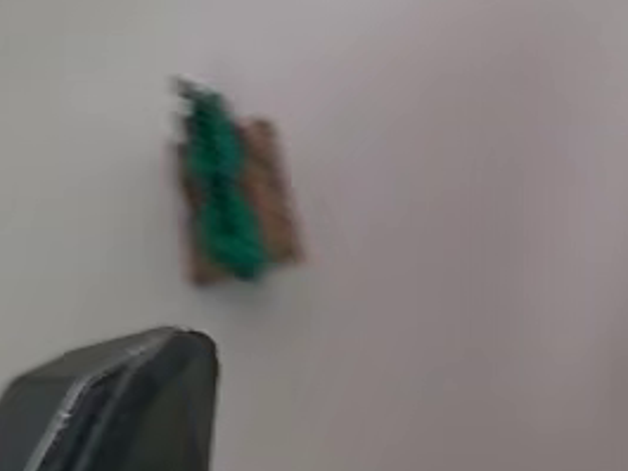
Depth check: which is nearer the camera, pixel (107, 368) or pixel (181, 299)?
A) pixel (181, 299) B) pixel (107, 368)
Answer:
B
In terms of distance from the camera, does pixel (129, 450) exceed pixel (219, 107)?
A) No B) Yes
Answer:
A
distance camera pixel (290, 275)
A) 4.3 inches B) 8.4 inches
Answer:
B
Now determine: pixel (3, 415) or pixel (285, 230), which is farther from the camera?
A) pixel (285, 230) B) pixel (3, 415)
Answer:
A
